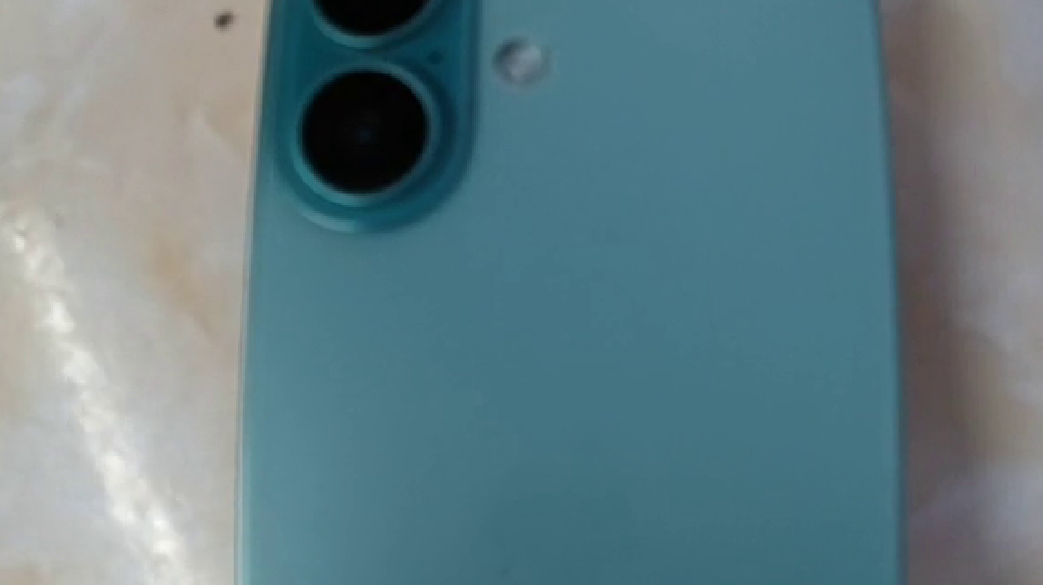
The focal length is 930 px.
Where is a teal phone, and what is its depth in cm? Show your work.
Pixel: (571, 409)
Opposite edges: (249, 287), (894, 287)
Size in the image = 894 - 249 = 645 px
True size ≈ 6.9 cm
Depth = focal length · true size / size in the image = 930 · 6.9 / 645 = 9.9 cm
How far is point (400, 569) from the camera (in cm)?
9.1
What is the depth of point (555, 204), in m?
0.10
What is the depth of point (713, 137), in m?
0.10
